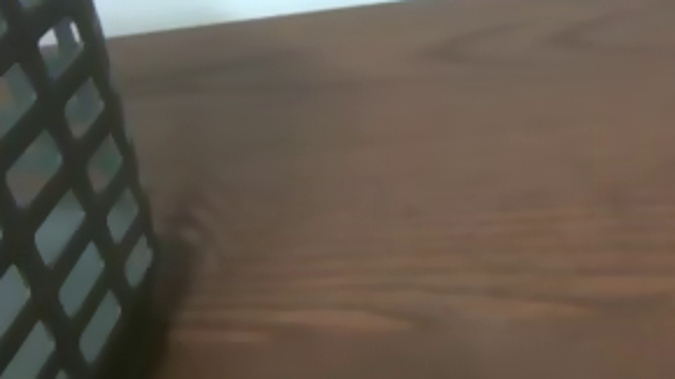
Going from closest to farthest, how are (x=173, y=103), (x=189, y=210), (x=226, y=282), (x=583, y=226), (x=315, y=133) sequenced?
(x=583, y=226)
(x=226, y=282)
(x=189, y=210)
(x=315, y=133)
(x=173, y=103)

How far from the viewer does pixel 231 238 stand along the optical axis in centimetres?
39.0

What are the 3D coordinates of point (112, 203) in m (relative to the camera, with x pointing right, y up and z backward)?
(-0.080, -0.005, -0.290)

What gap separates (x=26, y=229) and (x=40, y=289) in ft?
0.067

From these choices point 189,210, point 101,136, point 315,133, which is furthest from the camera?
point 315,133

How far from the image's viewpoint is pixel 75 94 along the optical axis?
26.8 cm

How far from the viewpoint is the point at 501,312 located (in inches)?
12.09

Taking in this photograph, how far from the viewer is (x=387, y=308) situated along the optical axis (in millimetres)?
325

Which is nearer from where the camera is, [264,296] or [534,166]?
[264,296]

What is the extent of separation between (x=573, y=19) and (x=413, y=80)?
0.414 feet

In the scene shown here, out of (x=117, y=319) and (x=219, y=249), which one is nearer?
(x=117, y=319)

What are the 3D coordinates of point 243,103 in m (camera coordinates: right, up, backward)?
(-0.059, 0.056, -0.505)

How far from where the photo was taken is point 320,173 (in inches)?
16.51

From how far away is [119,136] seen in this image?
0.296 meters

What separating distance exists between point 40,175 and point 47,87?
0.028 meters

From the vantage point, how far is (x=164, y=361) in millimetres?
332

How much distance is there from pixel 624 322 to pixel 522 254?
0.059 m

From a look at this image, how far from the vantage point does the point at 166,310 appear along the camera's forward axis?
358mm

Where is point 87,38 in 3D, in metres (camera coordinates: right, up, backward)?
(-0.086, 0.053, -0.276)

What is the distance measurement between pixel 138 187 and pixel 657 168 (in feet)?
0.789

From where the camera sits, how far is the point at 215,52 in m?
0.580

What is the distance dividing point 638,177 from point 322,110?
0.202 metres

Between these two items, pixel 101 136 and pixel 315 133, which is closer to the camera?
pixel 101 136
